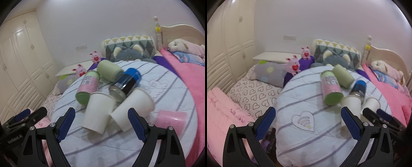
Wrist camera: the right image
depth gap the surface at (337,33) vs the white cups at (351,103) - 743 mm
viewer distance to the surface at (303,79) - 352 mm
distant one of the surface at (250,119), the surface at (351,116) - the surface at (250,119)
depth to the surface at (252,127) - 58 mm
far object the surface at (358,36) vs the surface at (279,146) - the surface at (358,36)
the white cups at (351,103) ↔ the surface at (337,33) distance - 1143 mm
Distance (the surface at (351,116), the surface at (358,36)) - 1291 mm
